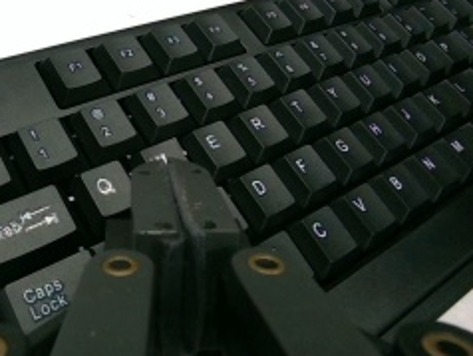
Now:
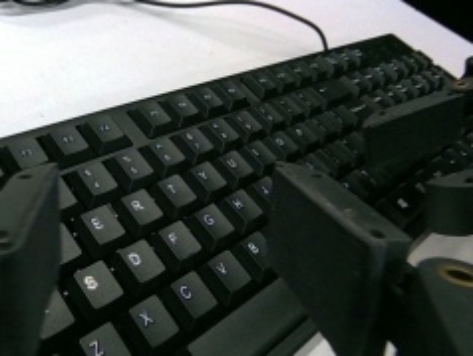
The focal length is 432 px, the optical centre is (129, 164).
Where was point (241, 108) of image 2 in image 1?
[373, 14]
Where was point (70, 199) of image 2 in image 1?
[180, 112]
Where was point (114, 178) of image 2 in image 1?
[229, 89]
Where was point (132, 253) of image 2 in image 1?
[255, 180]
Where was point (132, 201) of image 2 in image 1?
[251, 118]
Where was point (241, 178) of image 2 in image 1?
[377, 98]
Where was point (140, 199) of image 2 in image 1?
[260, 117]
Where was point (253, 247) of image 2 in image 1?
[396, 182]
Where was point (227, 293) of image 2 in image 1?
[367, 234]
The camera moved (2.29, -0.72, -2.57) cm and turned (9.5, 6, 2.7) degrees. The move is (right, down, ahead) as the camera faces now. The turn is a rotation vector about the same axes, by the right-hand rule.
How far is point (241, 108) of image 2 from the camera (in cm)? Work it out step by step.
In image 1: (373, 14)
Lens distortion: small
Without the rotation = (373, 14) rotated by (-9.5, -6, -2.7) degrees = (303, 87)
Shift in x = 303 - 241 = 62 px
Pixels from centre = 303 - 129 = 174 px
Depth = (focal length * move right - pixels from centre * move ahead) / shift = (432 * 2.29 - 174 * (-2.57)) / 62 = (989.28 - (-447.18)) / 62 = 1436.46 / 62 = 23.2 cm
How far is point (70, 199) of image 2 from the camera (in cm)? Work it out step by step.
In image 1: (180, 112)
Lens distortion: small
Without the rotation = (180, 112) rotated by (-9.5, -6, -2.7) degrees = (133, 183)
Shift in x = 133 - 70 = 63 px
Pixels from centre = 133 - 129 = 4 px
Depth = (focal length * move right - pixels from centre * move ahead) / shift = (432 * 2.29 - 4 * (-2.57)) / 63 = (989.28 - (-10.28)) / 63 = 999.56 / 63 = 15.9 cm
